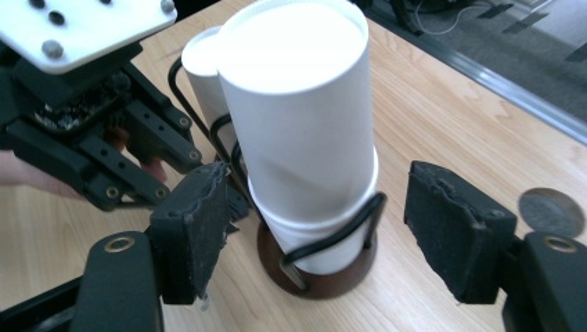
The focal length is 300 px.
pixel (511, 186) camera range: 281 mm
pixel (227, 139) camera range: 221 mm
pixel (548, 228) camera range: 257 mm
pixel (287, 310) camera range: 252 mm
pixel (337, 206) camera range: 152 mm
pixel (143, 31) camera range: 124 mm
